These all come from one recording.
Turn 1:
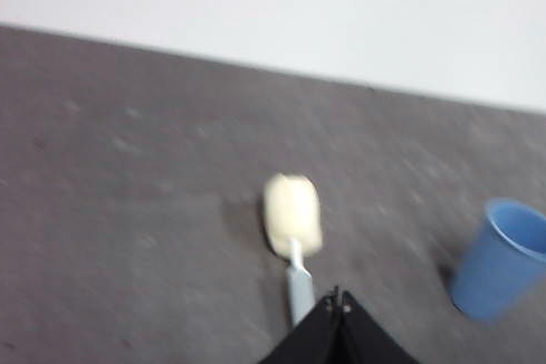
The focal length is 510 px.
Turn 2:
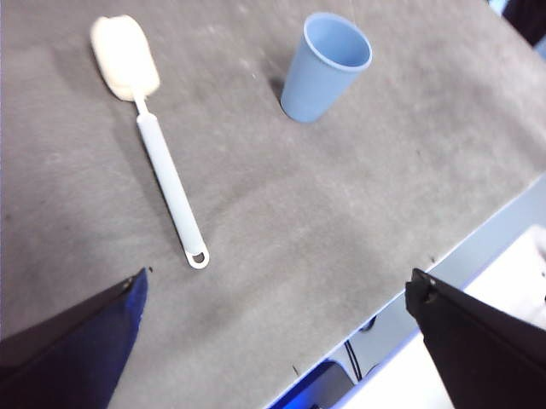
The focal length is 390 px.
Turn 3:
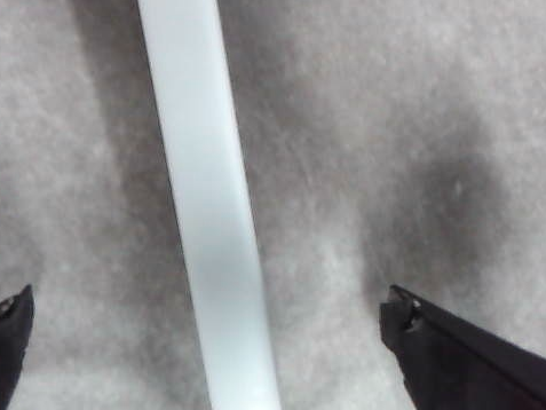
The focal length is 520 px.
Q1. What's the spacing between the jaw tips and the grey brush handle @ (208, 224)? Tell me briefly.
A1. Distance from the claw tips to the grey brush handle @ (208, 224) is estimated at 0.9 inches.

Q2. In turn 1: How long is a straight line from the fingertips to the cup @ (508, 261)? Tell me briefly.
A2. The gap between the jaw tips and the cup @ (508, 261) is about 14.3 inches.

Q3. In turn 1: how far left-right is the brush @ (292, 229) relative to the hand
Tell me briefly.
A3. Compared with the fingertips, the brush @ (292, 229) sits off to the side by 1.7 inches left.

